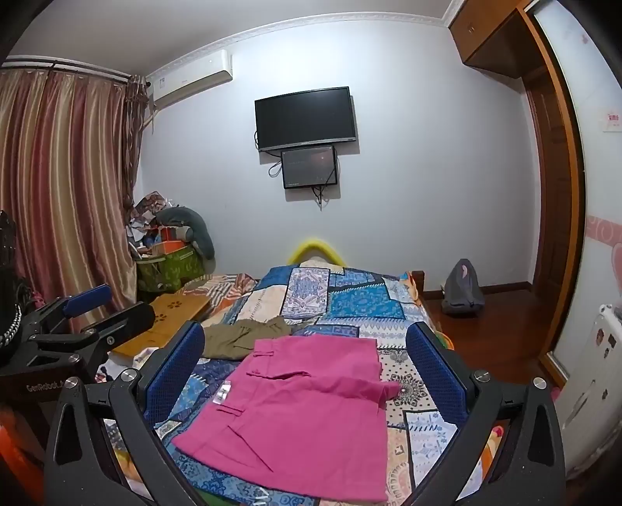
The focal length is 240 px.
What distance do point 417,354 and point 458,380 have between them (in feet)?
0.100

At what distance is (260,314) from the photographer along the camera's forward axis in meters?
0.871

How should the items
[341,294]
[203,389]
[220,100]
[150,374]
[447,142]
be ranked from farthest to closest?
[220,100] → [447,142] → [341,294] → [203,389] → [150,374]

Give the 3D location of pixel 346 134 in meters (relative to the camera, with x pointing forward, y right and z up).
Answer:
(1.558, 0.305, 0.888)

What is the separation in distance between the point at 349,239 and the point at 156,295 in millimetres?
1689

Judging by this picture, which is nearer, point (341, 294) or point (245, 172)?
point (341, 294)

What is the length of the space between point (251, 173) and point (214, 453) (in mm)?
1881

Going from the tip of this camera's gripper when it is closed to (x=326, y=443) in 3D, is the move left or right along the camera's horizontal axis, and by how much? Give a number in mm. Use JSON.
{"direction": "right", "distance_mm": 33}

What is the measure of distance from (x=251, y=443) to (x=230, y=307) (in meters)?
0.786

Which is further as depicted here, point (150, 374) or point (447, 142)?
point (447, 142)

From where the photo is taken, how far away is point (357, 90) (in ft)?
4.887

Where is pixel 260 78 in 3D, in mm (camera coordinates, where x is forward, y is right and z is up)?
(1574, -365, 1499)

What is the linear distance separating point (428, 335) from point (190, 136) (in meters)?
2.345

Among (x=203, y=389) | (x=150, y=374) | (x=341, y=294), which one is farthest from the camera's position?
(x=341, y=294)

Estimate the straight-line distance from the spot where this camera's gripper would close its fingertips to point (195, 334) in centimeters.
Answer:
5.9

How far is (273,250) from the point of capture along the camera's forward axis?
1.972 metres

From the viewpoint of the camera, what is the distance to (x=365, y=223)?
178.4 cm

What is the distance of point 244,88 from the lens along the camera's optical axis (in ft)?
5.314

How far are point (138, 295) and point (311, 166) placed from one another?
6.011 ft

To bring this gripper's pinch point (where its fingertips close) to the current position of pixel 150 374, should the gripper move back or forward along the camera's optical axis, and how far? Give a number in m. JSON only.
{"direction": "back", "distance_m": 0.061}

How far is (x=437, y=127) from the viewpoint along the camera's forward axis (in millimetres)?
1453

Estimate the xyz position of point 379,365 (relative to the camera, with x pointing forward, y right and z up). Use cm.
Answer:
(51.0, 17.8, -25.5)

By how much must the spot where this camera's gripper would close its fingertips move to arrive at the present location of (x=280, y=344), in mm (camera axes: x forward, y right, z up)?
(449, -59, -180)

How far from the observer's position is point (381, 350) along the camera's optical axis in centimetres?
57.6

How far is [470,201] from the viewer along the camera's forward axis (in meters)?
1.562

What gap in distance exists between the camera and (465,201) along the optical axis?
1570mm

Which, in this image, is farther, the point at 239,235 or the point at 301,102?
the point at 239,235
